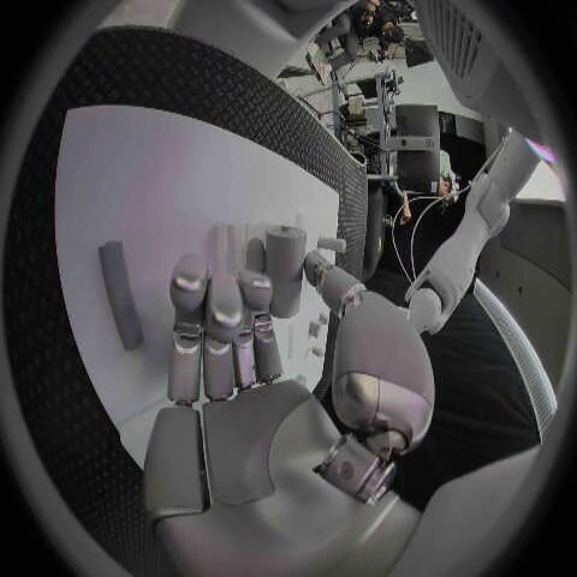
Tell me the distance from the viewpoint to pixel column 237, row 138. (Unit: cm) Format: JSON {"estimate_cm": 11.8}
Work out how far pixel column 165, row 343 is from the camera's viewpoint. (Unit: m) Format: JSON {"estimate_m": 0.097}
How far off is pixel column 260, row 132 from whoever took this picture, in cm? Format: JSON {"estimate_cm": 13.6}
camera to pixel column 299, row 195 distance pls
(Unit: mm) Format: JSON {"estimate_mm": 202}
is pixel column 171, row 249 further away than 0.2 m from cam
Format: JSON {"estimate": false}
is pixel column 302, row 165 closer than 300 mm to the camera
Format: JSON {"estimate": true}
